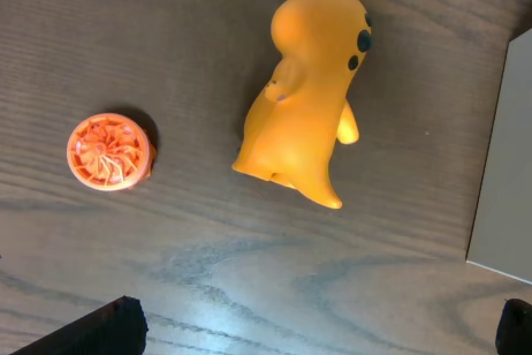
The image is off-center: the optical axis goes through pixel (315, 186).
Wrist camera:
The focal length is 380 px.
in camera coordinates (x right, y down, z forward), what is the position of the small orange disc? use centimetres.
(-13.7, -2.6, 24.6)

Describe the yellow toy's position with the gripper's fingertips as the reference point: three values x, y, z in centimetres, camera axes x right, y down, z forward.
(-1.0, -7.4, 12.6)

